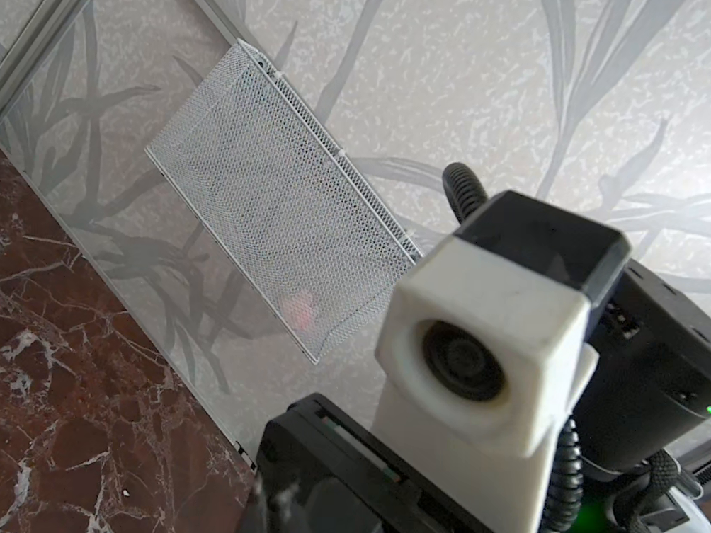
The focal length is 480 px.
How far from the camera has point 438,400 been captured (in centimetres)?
10.7

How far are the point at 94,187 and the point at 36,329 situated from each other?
11.02 inches

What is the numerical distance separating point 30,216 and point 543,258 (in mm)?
703

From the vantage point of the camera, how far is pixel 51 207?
720 mm

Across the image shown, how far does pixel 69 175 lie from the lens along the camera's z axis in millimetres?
706

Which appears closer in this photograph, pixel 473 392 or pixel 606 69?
pixel 473 392

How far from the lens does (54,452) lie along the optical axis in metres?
0.44

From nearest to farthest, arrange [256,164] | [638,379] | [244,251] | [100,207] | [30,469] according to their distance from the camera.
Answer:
1. [638,379]
2. [30,469]
3. [244,251]
4. [256,164]
5. [100,207]

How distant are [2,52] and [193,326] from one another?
0.49m

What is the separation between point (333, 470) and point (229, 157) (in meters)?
0.59

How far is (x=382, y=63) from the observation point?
2.106ft

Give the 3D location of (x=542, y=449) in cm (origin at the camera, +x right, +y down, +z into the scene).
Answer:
(3.9, 3.7, 11.2)

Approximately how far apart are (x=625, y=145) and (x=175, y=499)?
0.68 m

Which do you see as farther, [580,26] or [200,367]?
[200,367]

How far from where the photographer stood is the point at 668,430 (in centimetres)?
18.2

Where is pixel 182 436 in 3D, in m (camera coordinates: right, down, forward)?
(-0.235, 0.214, 0.613)

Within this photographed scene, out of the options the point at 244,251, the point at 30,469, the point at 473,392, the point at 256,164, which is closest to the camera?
the point at 473,392

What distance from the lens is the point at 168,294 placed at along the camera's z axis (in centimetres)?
73.6

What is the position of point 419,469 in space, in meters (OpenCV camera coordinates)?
(0.018, 0.058, 0.152)

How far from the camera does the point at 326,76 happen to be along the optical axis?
651 mm

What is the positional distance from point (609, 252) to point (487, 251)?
24mm

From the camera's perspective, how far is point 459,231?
0.11 meters

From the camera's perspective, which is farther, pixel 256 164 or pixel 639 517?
pixel 256 164
